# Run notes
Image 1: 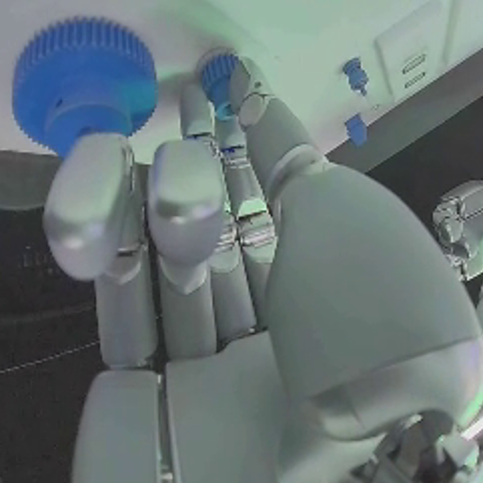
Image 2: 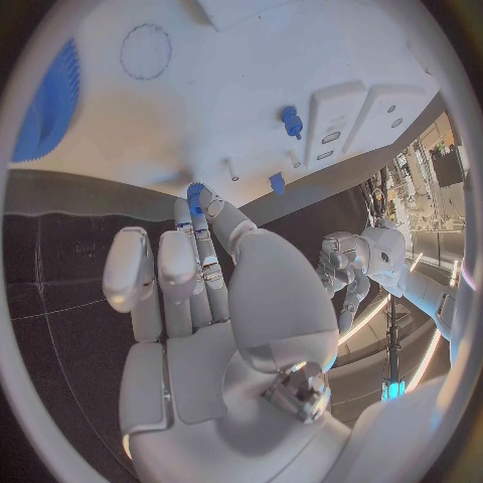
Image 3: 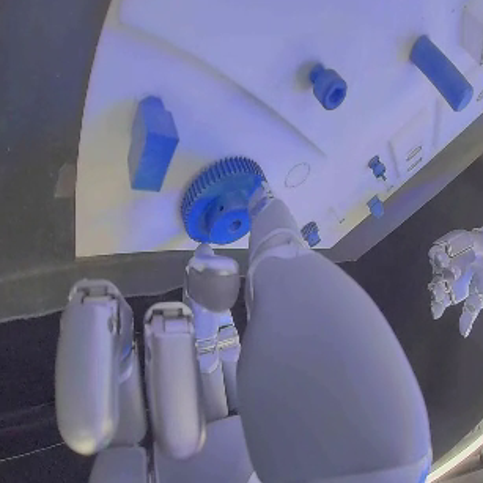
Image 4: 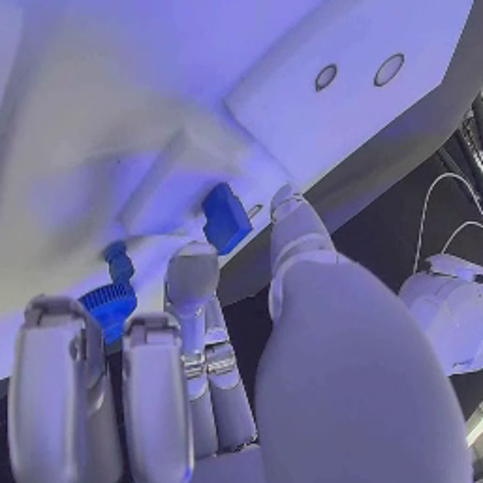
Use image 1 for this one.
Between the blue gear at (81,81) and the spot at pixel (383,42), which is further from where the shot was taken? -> It would be the spot at pixel (383,42).
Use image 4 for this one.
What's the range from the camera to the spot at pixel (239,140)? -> Somewhere near 0.124m.
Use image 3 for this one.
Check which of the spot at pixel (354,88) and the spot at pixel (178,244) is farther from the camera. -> The spot at pixel (178,244) is deeper.
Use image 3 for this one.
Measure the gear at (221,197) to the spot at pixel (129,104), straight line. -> 0.064m
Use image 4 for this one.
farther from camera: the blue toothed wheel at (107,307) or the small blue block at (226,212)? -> The blue toothed wheel is further away.
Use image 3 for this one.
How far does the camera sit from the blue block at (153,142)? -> It's 0.067m away.
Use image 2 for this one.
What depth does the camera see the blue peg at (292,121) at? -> 0.085m from the camera.
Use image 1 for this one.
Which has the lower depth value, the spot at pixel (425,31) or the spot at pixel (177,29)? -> The spot at pixel (177,29) is closest.
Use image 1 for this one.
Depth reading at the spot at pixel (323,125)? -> I'd estimate 0.243m.
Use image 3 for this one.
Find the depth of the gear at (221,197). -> Roughly 0.125m from the viewpoint.
